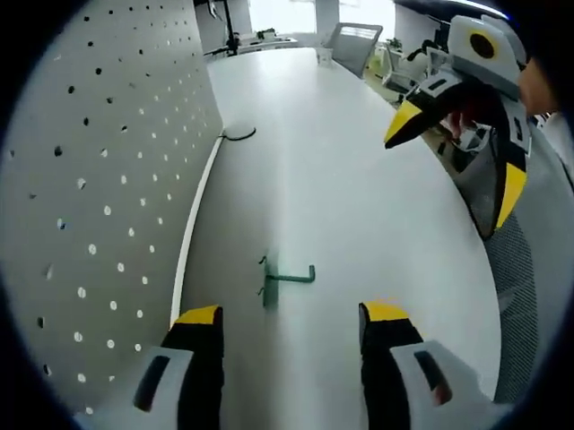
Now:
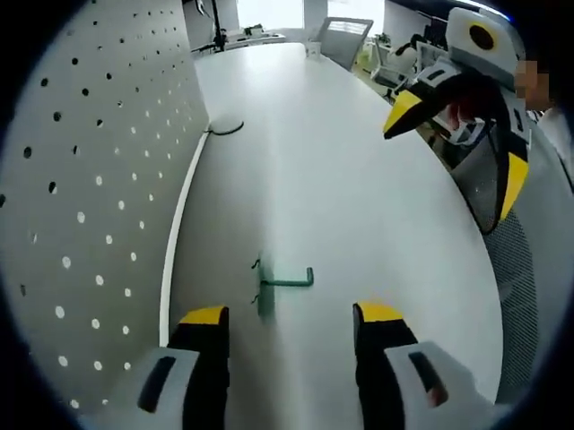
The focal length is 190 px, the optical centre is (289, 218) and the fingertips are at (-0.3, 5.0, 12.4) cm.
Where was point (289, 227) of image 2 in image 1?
[295, 227]
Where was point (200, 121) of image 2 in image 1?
[214, 127]
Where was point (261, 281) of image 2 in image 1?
[266, 275]
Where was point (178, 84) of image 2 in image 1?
[193, 91]
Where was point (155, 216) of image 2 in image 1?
[172, 214]
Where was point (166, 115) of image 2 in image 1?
[183, 121]
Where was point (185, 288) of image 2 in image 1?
[197, 282]
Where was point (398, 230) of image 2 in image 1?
[399, 235]
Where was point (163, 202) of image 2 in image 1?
[180, 201]
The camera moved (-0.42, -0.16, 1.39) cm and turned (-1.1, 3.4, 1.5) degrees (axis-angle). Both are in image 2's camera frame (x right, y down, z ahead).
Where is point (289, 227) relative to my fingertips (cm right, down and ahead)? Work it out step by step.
Same point in image 1: (295, 227)
Lens distortion: small
Corrected for the turn = (295, 227) rotated by (1.1, -3.4, -1.5) degrees = (284, 223)
Parallax in x = 284 - 289 = -5 px, too small to triangulate
Depth ~ 16.5 cm
Right of the camera = (x - centre x) * depth / focal length = (289 - 289) * 16.5 / 190 = 0.0 cm
Down from the camera = (y - centre y) * depth / focal length = (227 - 218) * 16.5 / 190 = 0.8 cm
From the fingertips = (right, down, depth) - fingertips = (0.0, 0.8, 16.5) - (-0.3, 5.0, 12.4) = (0.3, -4.2, 4.1) cm
Would the fingertips close on that exact spot? no
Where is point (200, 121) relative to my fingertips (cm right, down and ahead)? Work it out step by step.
Same point in image 1: (214, 127)
Lens distortion: too large to triangulate
Depth ~ 22.4 cm
Right of the camera ~ -12.7 cm
Down from the camera ~ -13.9 cm
From the fingertips = (right, down, depth) - fingertips = (-12.7, -13.9, 22.4) - (-0.3, 5.0, 12.4) = (-12.4, -18.9, 10.0) cm
Would the fingertips close on that exact spot? no
